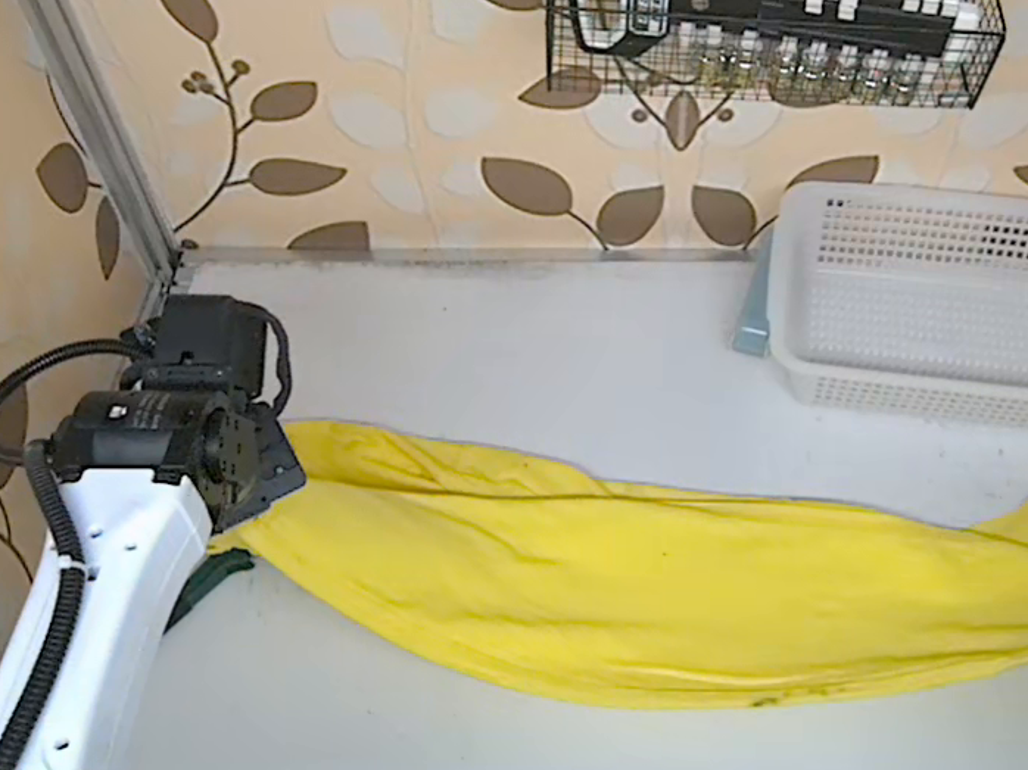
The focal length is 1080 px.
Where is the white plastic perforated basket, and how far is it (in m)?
(1002, 314), 1.180 m
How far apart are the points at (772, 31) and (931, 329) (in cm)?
43.0
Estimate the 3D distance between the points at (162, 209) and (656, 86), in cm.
57.6
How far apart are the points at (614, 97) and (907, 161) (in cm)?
32.6
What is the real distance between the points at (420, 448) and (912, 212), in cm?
57.3
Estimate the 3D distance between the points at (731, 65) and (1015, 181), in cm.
44.7
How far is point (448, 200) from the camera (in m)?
1.21
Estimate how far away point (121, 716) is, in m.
0.47
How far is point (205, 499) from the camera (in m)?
0.54
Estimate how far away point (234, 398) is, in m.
0.63
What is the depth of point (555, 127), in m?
1.13
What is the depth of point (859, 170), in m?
1.18
